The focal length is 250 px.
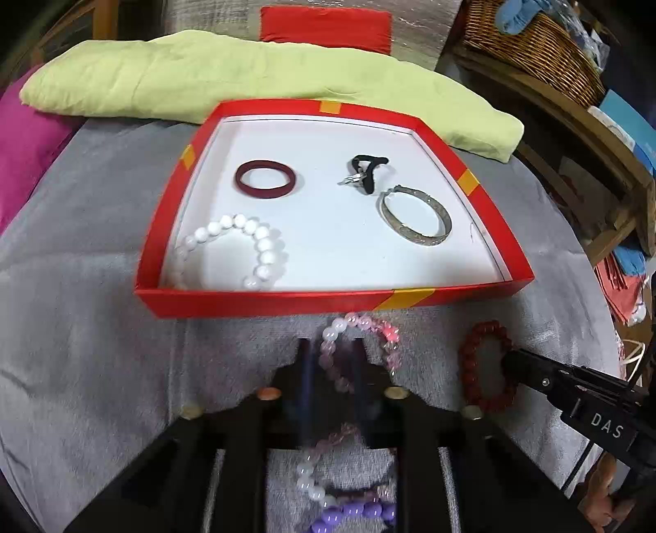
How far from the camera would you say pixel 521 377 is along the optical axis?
0.120m

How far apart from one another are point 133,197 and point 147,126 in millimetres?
161

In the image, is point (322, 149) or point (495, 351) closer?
point (495, 351)

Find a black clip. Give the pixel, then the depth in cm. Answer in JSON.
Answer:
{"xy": [367, 172], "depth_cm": 18.7}

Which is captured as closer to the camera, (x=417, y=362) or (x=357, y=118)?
(x=417, y=362)

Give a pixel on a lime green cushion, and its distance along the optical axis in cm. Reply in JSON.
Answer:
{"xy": [246, 74], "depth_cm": 21.8}

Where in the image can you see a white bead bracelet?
[263, 246]

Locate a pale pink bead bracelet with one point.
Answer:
[361,349]

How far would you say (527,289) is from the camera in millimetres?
185

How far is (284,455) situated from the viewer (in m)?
0.096

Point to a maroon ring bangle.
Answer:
(265,179)

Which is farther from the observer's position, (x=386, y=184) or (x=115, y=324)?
(x=386, y=184)

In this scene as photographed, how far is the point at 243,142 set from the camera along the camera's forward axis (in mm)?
218

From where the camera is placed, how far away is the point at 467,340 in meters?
0.142

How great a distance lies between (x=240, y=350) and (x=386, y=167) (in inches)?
8.31

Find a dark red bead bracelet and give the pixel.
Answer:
(472, 365)

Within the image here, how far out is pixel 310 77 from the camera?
0.245 meters

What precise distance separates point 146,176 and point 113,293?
5.07 inches

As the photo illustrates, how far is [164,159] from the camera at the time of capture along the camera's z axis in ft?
0.647

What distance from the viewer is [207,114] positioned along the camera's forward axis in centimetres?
23.3

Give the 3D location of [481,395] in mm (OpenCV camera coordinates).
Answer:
(95, 70, 122)

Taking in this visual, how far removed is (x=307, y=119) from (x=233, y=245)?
215mm

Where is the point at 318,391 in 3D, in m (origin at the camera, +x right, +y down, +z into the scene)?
(-0.004, 0.054, 0.116)
